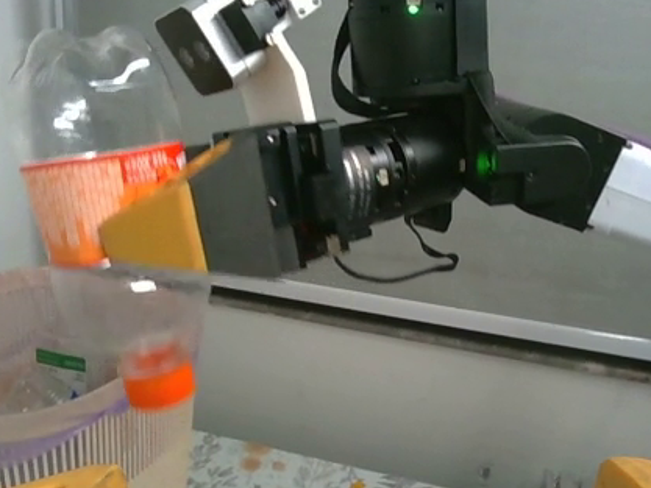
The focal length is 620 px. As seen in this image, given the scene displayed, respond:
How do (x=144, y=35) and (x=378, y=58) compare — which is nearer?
(x=378, y=58)

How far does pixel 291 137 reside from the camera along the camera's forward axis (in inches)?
10.21

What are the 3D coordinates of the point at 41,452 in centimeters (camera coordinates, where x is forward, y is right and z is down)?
(42.1, -19.4, 14.3)

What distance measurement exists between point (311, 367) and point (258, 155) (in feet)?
2.489

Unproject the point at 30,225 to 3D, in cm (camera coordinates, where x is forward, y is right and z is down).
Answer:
(90.8, -42.9, -2.7)

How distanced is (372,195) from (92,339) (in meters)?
0.144

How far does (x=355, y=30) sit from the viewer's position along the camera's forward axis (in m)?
0.316

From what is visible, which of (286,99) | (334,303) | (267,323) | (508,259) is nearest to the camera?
(286,99)

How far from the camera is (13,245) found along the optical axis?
0.878 m

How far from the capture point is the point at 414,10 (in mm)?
302

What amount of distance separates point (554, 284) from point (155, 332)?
0.670 m

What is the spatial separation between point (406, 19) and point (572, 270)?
594 millimetres

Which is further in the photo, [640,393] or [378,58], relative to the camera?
[640,393]

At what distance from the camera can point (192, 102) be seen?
2.874 feet

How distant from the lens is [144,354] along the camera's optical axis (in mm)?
269

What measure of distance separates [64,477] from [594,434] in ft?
3.050

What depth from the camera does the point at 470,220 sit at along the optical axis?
32.32 inches

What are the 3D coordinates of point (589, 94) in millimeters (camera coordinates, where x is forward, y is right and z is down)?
(741, 322, -183)

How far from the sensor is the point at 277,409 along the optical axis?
1012 mm

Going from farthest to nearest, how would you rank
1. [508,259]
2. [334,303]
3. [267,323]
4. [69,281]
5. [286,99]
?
[267,323] > [334,303] > [508,259] > [286,99] > [69,281]

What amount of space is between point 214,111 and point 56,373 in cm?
41.6

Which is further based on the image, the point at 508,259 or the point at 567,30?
the point at 508,259

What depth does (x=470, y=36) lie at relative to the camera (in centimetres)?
31.7
